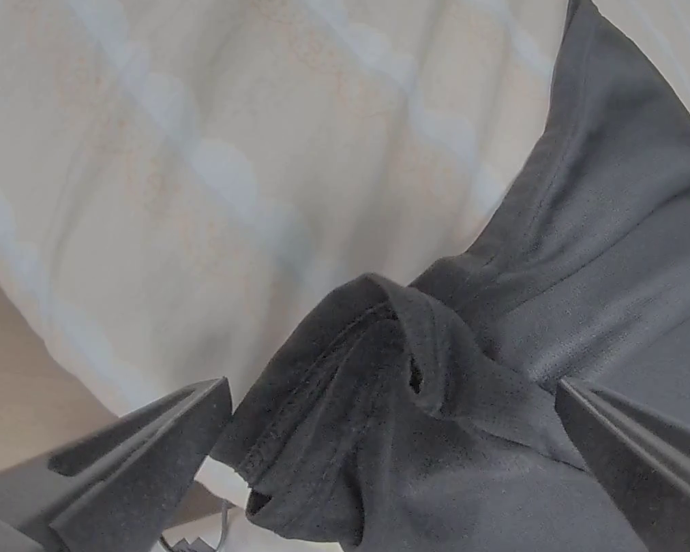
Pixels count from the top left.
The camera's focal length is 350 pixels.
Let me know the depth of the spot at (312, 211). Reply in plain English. The camera is 12.2 cm from the spot at (312, 211).
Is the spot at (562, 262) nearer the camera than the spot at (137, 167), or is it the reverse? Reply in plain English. The spot at (137, 167) is nearer the lens.
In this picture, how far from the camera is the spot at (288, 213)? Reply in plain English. Its depth is about 12.0 cm.
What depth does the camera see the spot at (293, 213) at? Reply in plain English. Approximately 12.1 cm.
